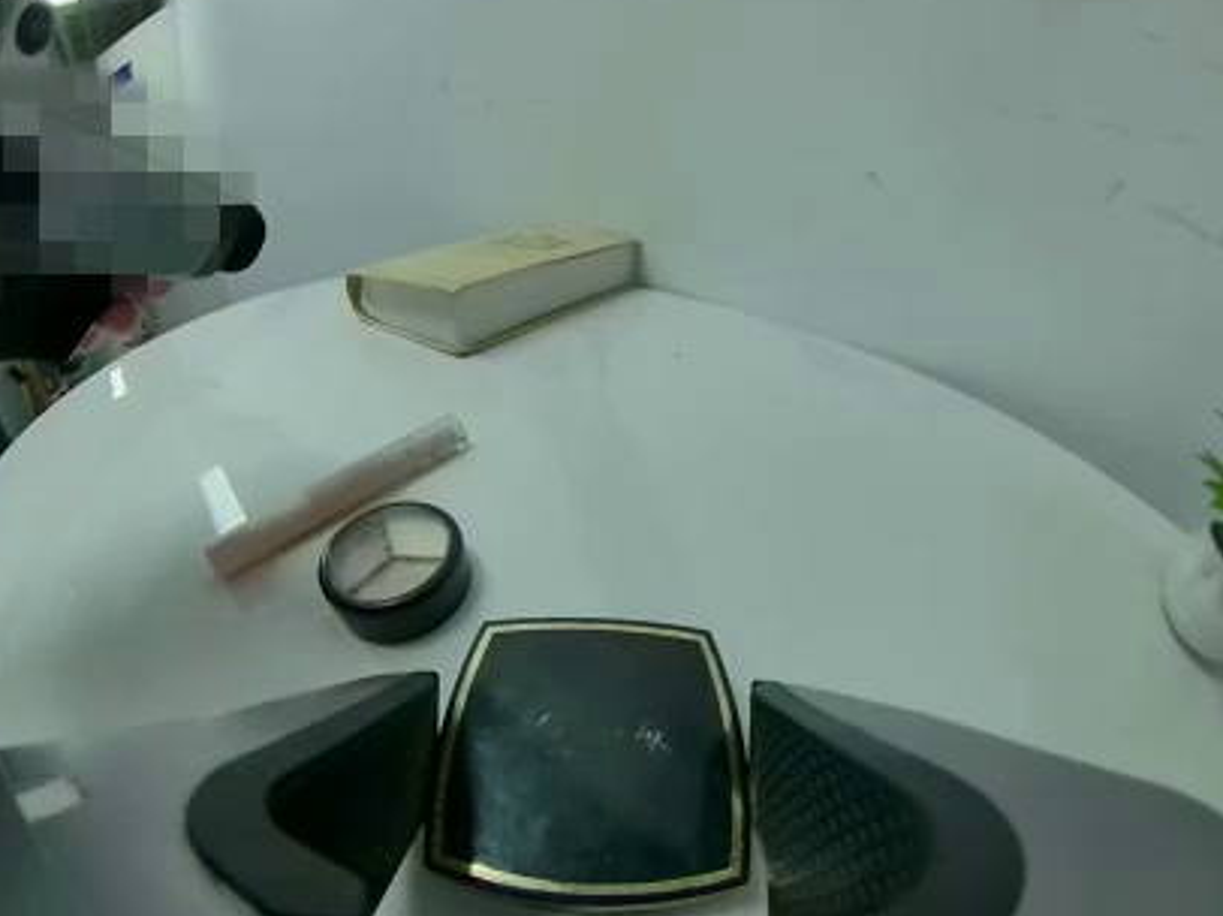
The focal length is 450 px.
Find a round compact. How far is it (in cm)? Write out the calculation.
Pixel: (396, 574)
Edge pixels: (335, 608), (459, 534)
Apparent span = sqrt((459 - 335)^2 + (608 - 534)^2) = 144 px
Physical span ≈ 4.7 cm
Distance from the camera = focal length * physical span / apparent span = 450 * 4.7 / 144 = 14.7 cm
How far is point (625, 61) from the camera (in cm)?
31.8
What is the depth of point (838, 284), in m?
0.313
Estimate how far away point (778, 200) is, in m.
0.309
